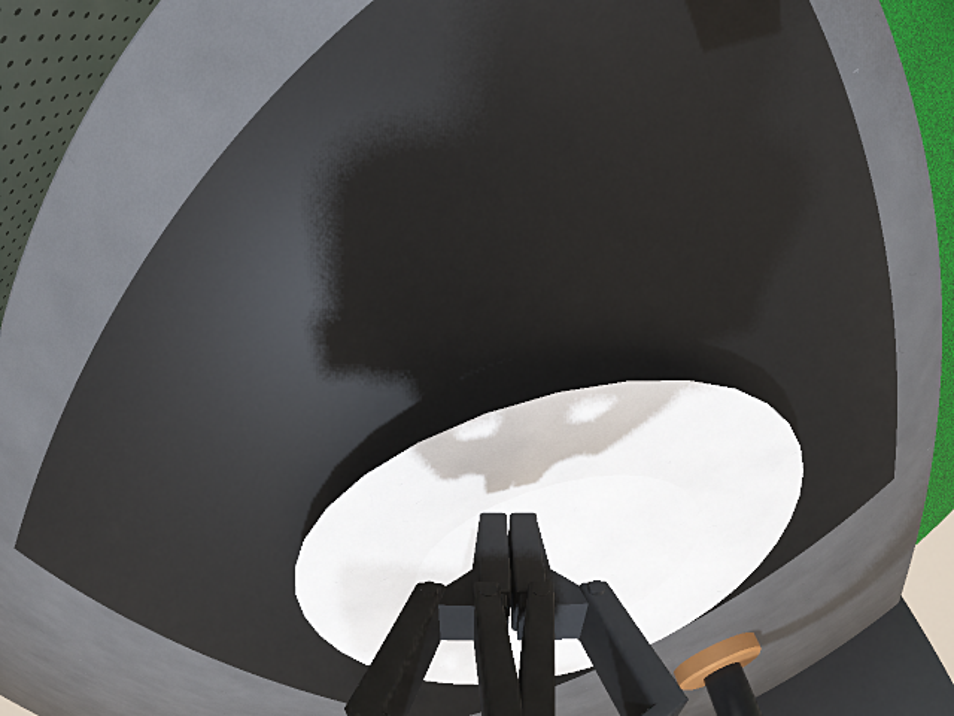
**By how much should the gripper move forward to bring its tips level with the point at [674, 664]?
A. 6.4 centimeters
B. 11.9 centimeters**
B

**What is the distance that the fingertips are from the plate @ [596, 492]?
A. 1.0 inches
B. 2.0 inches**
B

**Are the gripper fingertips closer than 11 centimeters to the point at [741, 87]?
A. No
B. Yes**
A

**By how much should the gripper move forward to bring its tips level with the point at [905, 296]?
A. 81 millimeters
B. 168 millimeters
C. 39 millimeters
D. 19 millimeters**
C

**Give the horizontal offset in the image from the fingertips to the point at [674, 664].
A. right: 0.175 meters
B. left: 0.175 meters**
A

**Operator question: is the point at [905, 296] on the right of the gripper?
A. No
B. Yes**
B

